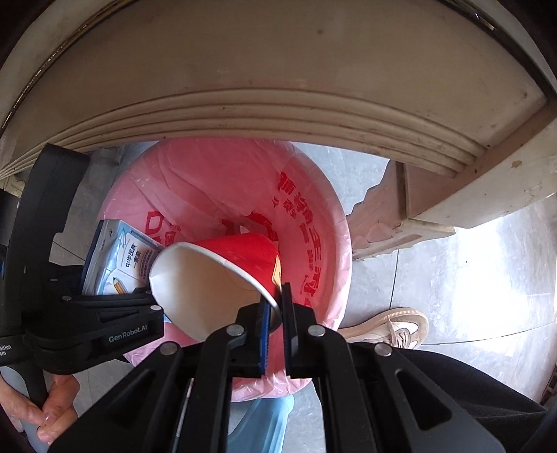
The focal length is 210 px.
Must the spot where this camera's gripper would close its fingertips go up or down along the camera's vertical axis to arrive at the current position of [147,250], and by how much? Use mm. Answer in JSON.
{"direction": "up", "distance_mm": 25}

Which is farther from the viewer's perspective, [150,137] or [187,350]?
[150,137]

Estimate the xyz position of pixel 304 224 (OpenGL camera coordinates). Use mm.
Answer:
(32, 13, -238)

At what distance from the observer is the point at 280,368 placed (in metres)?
0.139

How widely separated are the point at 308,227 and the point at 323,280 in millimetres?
68

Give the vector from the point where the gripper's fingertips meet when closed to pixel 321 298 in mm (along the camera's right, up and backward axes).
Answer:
(36, -14, -37)

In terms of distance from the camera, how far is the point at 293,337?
2.86 inches

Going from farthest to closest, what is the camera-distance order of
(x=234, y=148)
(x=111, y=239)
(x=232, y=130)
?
(x=234, y=148) > (x=111, y=239) > (x=232, y=130)

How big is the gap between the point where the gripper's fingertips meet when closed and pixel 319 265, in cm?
7.8

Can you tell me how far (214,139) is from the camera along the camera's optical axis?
191 mm

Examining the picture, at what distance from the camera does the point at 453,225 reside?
126 mm

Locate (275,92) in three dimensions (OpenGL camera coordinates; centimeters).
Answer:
(0.0, 4.8, -6.0)

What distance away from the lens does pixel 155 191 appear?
222 mm

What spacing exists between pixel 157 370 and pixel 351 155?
1.680ft

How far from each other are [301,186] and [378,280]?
0.317 meters

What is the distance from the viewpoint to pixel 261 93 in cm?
6.1

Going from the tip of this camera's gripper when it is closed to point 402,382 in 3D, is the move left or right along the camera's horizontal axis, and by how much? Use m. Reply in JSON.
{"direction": "right", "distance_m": 0.039}

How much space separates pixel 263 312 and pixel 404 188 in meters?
0.145

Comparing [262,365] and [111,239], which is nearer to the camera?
[262,365]

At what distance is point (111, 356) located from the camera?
0.219 ft

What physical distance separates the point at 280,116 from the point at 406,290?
459mm

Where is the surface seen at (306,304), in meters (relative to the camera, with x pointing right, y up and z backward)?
(0.029, -0.066, -0.197)

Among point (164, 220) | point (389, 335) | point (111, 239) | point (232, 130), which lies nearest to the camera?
point (232, 130)

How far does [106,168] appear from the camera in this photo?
0.511m

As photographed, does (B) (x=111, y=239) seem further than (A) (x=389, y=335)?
No

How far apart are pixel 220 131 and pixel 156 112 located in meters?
0.032

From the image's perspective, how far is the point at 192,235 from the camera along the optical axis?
0.328 meters
